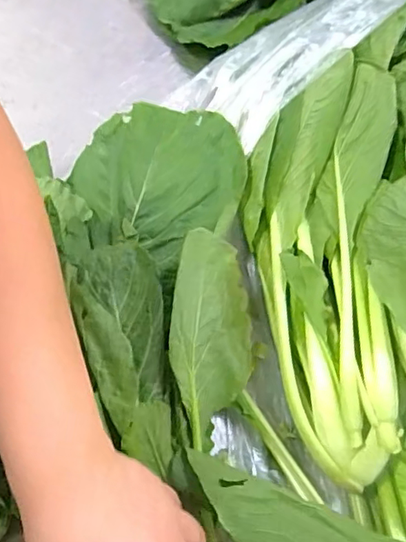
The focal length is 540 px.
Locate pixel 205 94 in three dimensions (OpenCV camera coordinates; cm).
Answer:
(0.1, -15.2, 51.3)

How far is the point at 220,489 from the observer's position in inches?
12.61

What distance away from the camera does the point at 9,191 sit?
275 millimetres

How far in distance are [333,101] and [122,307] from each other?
0.708 ft

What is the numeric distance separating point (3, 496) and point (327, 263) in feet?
0.870

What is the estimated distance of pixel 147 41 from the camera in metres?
0.571

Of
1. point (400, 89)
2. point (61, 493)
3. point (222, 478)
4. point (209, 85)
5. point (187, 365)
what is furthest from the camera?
point (209, 85)

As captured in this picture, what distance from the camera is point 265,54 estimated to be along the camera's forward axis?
0.480 metres

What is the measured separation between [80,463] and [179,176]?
0.257m

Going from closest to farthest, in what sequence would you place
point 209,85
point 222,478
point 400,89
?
point 222,478, point 400,89, point 209,85

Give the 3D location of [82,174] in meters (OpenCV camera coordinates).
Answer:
(-0.105, -0.081, 0.484)

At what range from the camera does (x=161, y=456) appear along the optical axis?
358 millimetres

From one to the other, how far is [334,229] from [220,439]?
6.84 inches

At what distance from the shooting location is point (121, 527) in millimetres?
257

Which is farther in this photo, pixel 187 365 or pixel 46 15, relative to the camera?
pixel 46 15

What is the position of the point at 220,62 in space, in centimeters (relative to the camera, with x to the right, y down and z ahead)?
(1.3, -17.4, 50.2)

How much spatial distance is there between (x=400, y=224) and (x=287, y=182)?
0.092 meters

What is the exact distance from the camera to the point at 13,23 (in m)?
0.566

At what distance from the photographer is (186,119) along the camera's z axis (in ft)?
1.564

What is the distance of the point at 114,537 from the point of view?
0.255 metres

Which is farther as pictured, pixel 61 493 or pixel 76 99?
pixel 76 99

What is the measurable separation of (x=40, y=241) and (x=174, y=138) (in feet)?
0.698

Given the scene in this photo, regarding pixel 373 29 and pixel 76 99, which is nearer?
pixel 373 29
